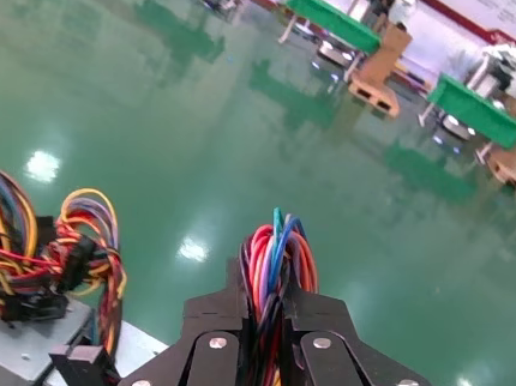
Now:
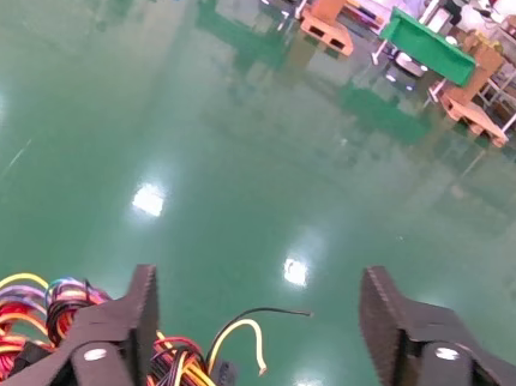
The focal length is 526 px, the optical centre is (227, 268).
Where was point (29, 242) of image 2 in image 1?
hidden
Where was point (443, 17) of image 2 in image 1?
[491, 83]
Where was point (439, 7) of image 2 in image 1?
[487, 74]
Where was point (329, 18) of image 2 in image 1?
[377, 82]
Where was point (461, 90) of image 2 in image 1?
[508, 153]
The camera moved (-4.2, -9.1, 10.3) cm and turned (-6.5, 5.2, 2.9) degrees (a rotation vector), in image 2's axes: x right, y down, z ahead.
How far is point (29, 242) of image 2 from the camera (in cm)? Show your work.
Same point in image 1: hidden, so can't triangulate
Depth by eye ≈ 163.0 cm
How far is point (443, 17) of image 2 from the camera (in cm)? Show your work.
Same point in image 1: (491, 83)
Lens distortion: small
With the camera's turn undone = (491, 83) rotated by (6.5, -5.2, -2.9) degrees = (434, 10)
Parallax in x = 434 - 443 = -9 px, too small to triangulate
Depth by eye ≈ 532.6 cm
